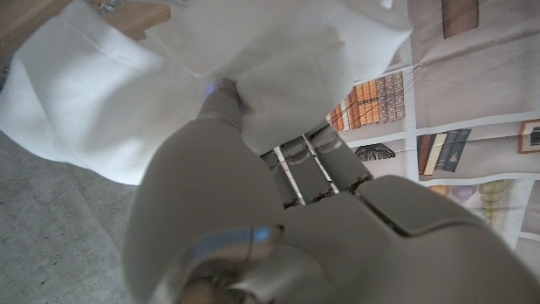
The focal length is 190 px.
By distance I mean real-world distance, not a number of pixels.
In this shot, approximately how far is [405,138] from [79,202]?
43.99 inches

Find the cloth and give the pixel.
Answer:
(94,108)

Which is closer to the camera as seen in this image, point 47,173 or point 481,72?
point 481,72

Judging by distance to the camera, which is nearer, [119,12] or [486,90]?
[119,12]

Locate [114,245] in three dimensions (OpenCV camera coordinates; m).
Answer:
(-0.650, 0.361, 0.785)

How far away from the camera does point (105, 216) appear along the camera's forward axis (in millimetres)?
777

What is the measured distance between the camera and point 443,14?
0.412 meters

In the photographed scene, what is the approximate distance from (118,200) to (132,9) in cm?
74.9

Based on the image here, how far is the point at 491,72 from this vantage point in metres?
0.412

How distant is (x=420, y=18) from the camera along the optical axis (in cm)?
42.7

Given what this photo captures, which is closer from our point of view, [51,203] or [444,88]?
[444,88]

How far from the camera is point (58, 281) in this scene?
2.093 ft

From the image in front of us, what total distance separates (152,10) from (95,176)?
0.697m

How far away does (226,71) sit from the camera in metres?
0.117

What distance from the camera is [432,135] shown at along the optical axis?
0.491 meters

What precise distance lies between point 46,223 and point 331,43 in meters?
0.998

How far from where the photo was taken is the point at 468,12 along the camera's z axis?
398 mm

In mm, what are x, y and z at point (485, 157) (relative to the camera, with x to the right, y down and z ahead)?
(503, 13, 469)
